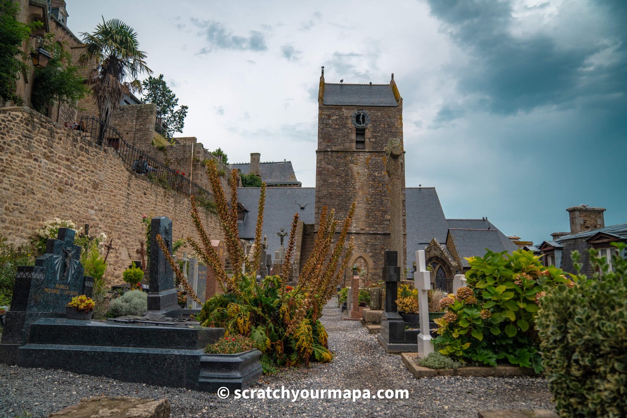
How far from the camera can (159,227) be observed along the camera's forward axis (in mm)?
7031

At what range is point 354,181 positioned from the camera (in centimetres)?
2106

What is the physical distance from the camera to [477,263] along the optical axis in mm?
5113

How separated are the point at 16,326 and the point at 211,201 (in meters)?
17.8

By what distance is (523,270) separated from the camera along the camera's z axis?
15.8 ft

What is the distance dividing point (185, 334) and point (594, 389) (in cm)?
360

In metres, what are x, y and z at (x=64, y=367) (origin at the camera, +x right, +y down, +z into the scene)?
(-2.73, 1.74, 4.41)

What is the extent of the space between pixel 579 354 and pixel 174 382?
358 cm

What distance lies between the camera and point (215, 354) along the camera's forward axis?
164 inches

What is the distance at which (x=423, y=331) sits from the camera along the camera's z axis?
5.43m

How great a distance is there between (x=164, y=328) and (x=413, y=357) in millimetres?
3238

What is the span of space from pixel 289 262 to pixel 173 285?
2.98 metres

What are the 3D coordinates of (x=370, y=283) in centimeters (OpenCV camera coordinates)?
(269, 353, 1892)

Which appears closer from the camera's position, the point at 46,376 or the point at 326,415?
the point at 326,415

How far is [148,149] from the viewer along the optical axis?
23797 millimetres

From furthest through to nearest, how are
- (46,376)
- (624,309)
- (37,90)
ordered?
(37,90) → (46,376) → (624,309)

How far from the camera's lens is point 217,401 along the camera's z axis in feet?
12.3

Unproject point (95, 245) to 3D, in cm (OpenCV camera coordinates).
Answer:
(-621, 104, 1145)

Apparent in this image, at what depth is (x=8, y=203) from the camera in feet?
29.1

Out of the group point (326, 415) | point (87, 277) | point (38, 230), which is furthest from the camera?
point (38, 230)

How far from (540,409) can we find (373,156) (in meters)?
18.7

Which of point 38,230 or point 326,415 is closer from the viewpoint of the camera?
point 326,415

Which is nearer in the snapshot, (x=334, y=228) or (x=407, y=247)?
(x=334, y=228)
